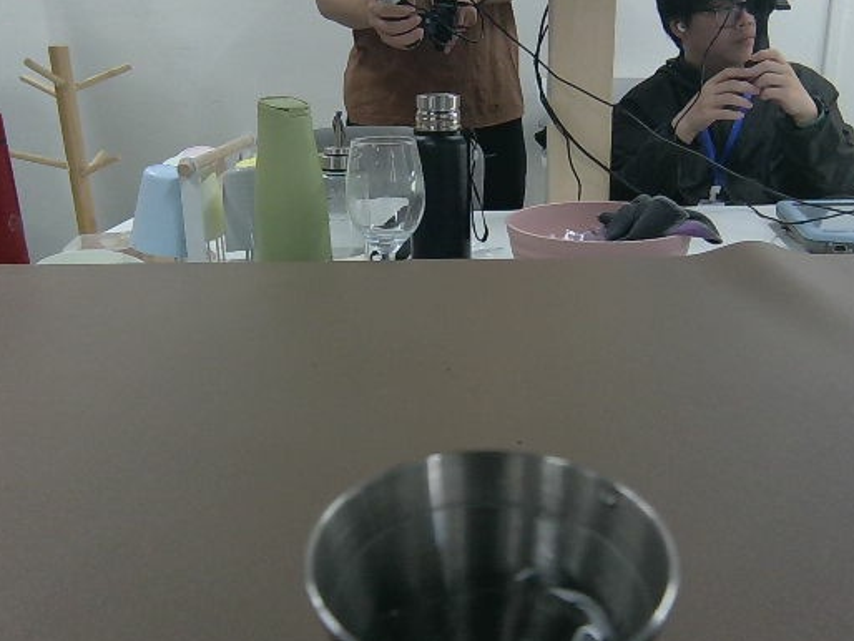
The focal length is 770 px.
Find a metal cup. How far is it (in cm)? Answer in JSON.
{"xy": [471, 568], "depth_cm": 12.2}
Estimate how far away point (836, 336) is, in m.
0.48
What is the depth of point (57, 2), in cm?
235.4
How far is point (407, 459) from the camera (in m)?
0.35
